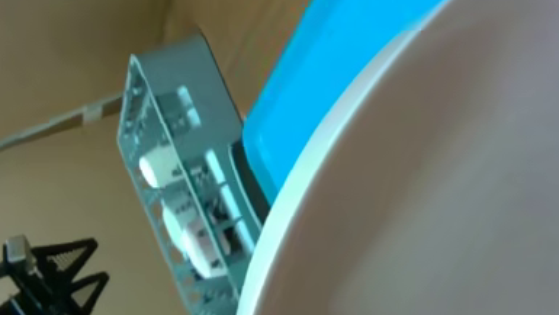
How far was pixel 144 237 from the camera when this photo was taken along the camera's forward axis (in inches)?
44.87

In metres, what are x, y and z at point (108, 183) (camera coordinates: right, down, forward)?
(-0.429, 0.065, 1.139)

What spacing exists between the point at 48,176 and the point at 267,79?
0.767m

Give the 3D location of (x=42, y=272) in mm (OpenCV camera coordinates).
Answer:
(-290, 140, 541)

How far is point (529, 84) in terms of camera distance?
116 millimetres

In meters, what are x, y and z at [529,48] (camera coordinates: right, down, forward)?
(0.055, -0.024, 0.112)

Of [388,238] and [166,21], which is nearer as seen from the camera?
[388,238]

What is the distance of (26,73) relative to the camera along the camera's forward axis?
0.750 m

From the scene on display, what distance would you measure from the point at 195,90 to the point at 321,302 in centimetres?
57.5

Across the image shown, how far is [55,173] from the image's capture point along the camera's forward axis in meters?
1.093

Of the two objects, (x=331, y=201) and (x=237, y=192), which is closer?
(x=331, y=201)

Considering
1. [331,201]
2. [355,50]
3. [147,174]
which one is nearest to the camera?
[331,201]

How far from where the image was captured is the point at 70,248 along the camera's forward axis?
567 mm

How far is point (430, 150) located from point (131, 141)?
37.61 inches

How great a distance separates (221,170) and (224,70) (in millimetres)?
139

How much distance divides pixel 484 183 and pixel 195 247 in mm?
677

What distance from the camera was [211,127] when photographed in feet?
2.135

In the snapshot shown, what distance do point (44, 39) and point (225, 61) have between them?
28.1cm

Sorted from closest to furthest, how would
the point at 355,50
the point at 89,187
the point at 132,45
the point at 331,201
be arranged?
the point at 331,201 < the point at 355,50 < the point at 132,45 < the point at 89,187

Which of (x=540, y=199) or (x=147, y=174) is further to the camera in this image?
(x=147, y=174)

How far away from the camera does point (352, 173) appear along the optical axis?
0.101 meters

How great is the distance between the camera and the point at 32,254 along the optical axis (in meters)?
0.552

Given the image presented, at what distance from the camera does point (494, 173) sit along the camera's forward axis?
11.9 cm
